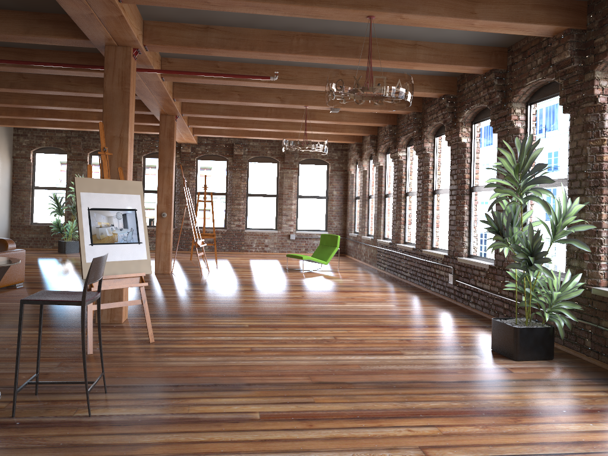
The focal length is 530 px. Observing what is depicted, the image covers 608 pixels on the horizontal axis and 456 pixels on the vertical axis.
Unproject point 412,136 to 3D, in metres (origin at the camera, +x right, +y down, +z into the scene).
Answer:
(1.97, -1.22, 9.58)

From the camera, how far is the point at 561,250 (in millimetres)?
5628

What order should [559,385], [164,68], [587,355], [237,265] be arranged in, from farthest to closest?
1. [237,265]
2. [164,68]
3. [587,355]
4. [559,385]

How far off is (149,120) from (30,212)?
551 cm

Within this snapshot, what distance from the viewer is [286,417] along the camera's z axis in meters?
3.35

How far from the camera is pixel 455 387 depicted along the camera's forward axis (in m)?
4.02

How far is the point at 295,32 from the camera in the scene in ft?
20.1

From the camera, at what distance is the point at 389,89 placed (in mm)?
4482

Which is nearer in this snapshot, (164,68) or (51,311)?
(51,311)

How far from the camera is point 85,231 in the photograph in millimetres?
4825

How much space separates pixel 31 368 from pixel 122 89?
307 centimetres

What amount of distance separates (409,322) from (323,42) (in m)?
3.49

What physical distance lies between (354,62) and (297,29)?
0.80 metres

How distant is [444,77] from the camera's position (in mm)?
7890

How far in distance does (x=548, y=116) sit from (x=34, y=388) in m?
5.69

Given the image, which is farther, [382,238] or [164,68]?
[382,238]

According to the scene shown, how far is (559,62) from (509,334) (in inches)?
106

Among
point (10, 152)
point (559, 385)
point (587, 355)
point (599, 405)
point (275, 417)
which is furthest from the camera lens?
point (10, 152)

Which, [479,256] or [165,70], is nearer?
[165,70]

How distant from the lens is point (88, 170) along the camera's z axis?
16.5ft

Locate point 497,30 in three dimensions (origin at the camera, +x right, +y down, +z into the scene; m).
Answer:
(1.89, -1.68, 5.12)

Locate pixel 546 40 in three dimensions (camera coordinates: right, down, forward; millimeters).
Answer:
(2604, -1750, 5648)

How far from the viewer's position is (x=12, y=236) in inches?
565
